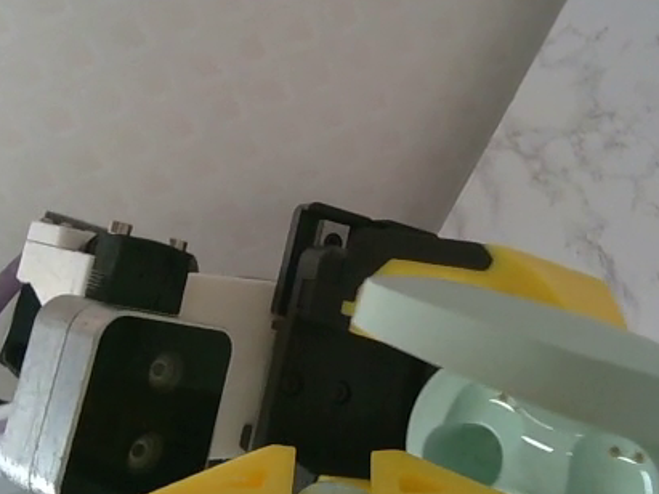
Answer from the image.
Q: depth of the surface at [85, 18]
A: It's roughly 566 millimeters from the lens.
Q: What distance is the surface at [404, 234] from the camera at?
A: Maybe 147 millimeters.
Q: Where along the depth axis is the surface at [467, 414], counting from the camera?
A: Approximately 126 millimeters.
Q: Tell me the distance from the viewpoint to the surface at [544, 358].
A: Roughly 78 millimeters from the viewpoint.
